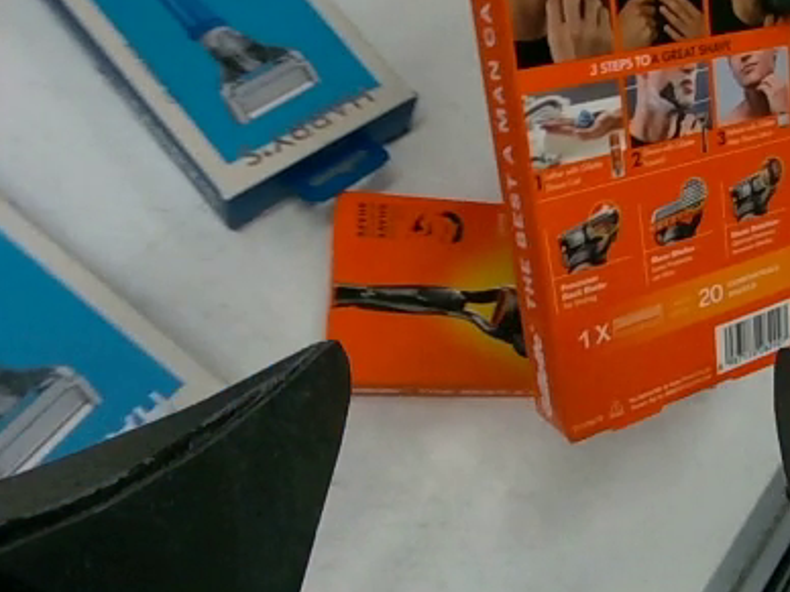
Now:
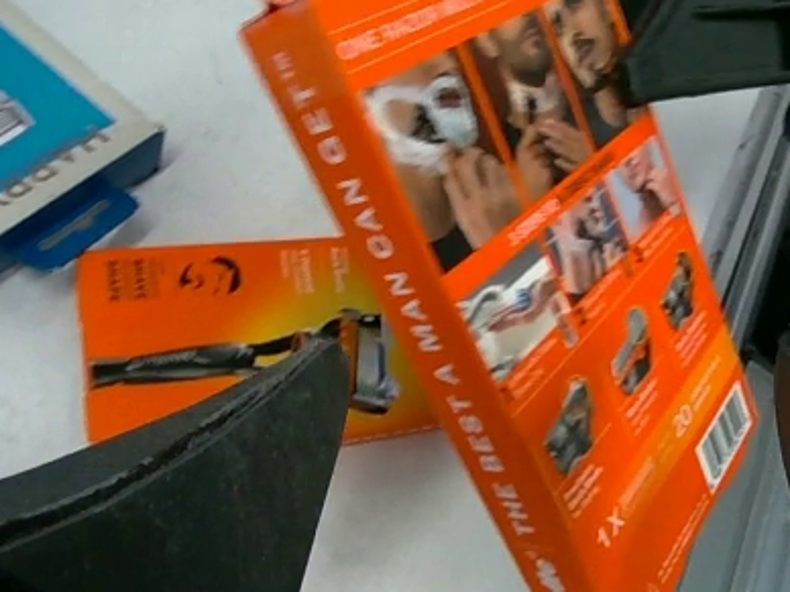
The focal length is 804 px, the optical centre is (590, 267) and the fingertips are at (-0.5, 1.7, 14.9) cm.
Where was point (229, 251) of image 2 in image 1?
[456, 207]
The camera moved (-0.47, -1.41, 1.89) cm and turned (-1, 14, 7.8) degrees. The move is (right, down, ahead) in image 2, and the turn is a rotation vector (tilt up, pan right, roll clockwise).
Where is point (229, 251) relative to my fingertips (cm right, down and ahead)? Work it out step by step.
Match in image 1: (456, 207)
Lens distortion: small
Corrected for the turn = (456, 207) rotated by (1, -14, -7.8) degrees = (233, 222)
Shift in y = 222 - 251 = -29 px
Pixels from centre = 222 - 267 = -45 px
Depth = (focal length · move down - pixels from centre · move ahead) / shift = (804 · (-1.41) - (-45) · 1.89) / (-29) = (-1133.64 - (-85.05)) / (-29) = -1048.59 / (-29) = 36.2 cm
Right of the camera ≈ -16.4 cm
Down from the camera ≈ -0.7 cm
From the fingertips = (right, down, depth) - fingertips = (-16.4, -0.7, 36.2) - (-0.5, 1.7, 14.9) = (-15.9, -2.4, 21.3) cm
Between the fingers? no
